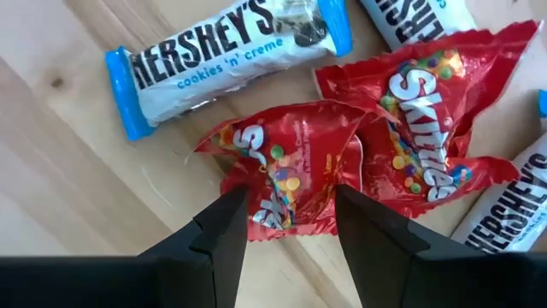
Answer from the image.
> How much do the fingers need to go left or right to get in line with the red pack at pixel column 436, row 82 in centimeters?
4.6 cm to the right.
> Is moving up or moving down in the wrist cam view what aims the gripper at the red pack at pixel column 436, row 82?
Up.
